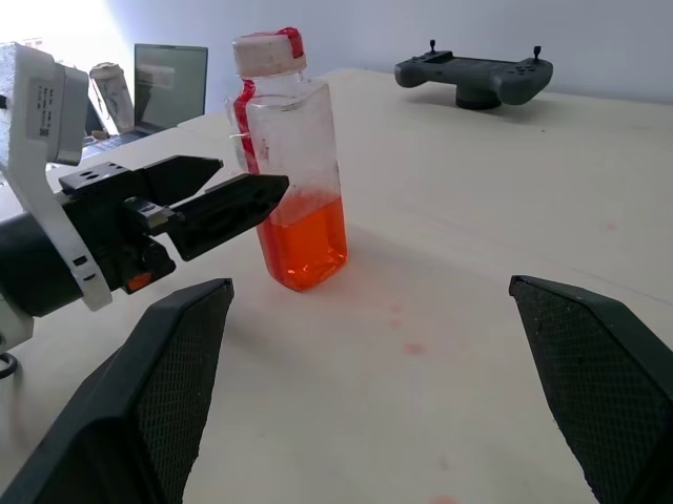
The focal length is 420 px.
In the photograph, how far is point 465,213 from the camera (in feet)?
1.142

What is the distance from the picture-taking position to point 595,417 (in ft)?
0.233

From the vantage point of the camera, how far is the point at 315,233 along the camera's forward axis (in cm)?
27.6

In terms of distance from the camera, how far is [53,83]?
16.1cm

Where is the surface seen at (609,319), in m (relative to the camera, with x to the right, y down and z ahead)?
(0.048, 0.012, 0.071)

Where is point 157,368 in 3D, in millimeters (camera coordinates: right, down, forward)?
(-27, 18, 63)

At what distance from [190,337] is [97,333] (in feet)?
0.808

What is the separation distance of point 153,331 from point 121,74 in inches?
50.83

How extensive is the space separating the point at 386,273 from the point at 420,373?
0.090m

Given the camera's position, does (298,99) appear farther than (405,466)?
Yes

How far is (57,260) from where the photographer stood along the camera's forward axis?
0.592ft

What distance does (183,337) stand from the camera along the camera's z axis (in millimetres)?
73

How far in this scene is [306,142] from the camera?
24.1 centimetres

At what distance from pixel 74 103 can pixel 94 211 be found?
0.159ft

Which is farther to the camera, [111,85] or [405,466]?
[111,85]

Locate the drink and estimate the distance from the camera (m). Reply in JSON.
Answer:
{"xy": [308, 243], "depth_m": 0.275}

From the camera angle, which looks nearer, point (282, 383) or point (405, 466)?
point (405, 466)

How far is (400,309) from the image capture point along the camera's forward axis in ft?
0.869
